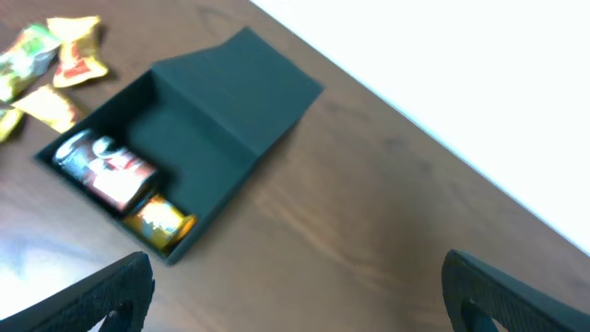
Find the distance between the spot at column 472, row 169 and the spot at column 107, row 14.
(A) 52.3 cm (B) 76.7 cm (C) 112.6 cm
B
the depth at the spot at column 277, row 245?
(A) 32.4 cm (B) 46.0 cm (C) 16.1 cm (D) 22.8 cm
B
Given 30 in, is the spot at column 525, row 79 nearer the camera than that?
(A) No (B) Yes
B
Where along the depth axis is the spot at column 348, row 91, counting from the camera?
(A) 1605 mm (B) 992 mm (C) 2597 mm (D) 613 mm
D
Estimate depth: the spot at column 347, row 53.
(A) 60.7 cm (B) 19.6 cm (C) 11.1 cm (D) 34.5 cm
A
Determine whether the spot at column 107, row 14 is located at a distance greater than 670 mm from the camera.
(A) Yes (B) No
B
